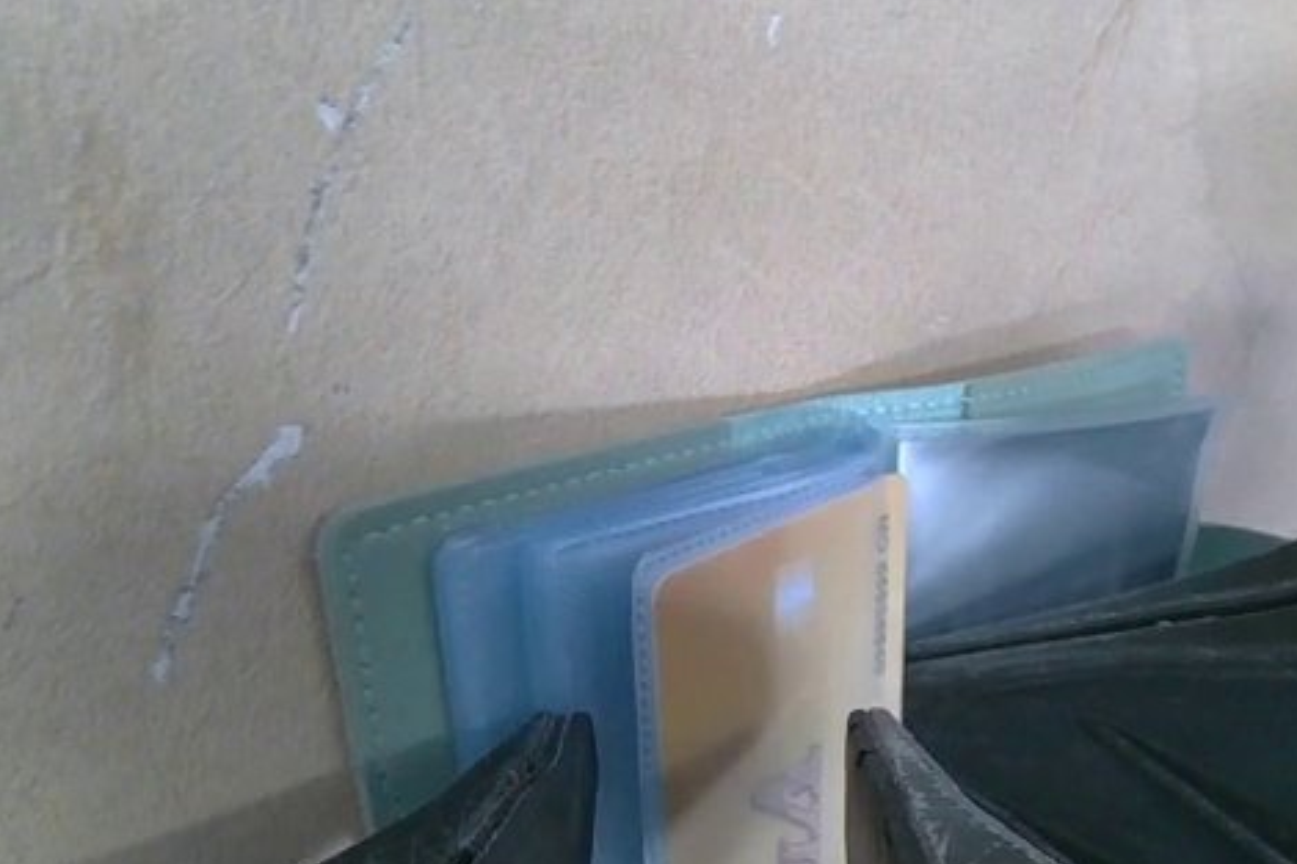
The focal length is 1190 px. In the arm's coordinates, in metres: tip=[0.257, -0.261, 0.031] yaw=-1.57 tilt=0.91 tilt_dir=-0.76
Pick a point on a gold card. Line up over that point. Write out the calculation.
Gold card: pixel (782, 611)
Where the gripper would land: (682, 722)
Offset right in the image ≈ 0.019 m
Offset up in the image ≈ 0.011 m
Image right, in the arm's axes = (cos(yaw), sin(yaw)) = (cos(-1.57), sin(-1.57)) = (0.001, -1.000)
Image up, in the arm's axes = (-sin(yaw), cos(yaw)) = (1.000, 0.001)
Move = offset right × image right + offset up × image up = 0.019 × (0.001, -1.000) + 0.011 × (1.000, 0.001) = (0.011, -0.019) m
Target = tip + move = (0.257, -0.261) + (0.011, -0.019) = (0.268, -0.280) m
Distance to move = √(0.011² + (-0.019)²) = 0.022 m
Lined up before moving (within 0.02 m)? 0.022 ≥ 0.02, so no
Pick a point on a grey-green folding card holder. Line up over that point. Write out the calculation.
Grey-green folding card holder: pixel (384, 539)
Where the gripper would land: (682, 722)
Offset right in the image ≈ -0.031 m
Offset up in the image ≈ 0.026 m
Image right, in the arm's axes = (cos(yaw), sin(yaw)) = (cos(-1.57), sin(-1.57)) = (0.001, -1.000)
Image up, in the arm's axes = (-sin(yaw), cos(yaw)) = (1.000, 0.001)
Move = offset right × image right + offset up × image up = -0.031 × (0.001, -1.000) + 0.026 × (1.000, 0.001) = (0.026, 0.031) m
Target = tip + move = (0.257, -0.261) + (0.026, 0.031) = (0.283, -0.230) m
Distance to move = √(0.026² + 0.031²) = 0.040 m
Lined up before moving (within 0.02 m)? 0.040 ≥ 0.02, so no
